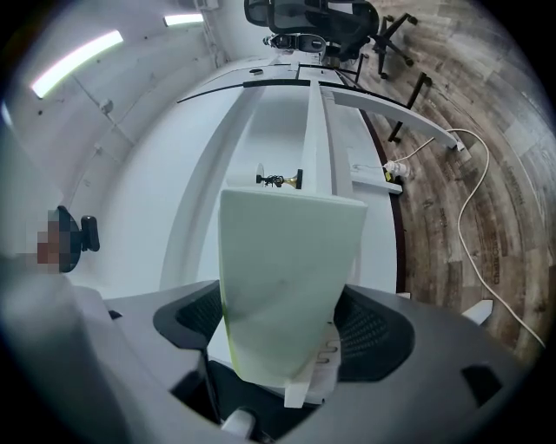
Am I right that the point at (379, 158) is closer to the camera than the point at (379, 231), or not? Answer yes or no.
no
Depth to the point at (184, 244), please.
0.756 m
The point at (306, 110) or the point at (193, 153): which one is farther away from the camera?
the point at (306, 110)
Let me know the depth of the point at (236, 141).
1.067 m
If I'm looking through this camera, how far away is the point at (255, 141)?
1.039 m
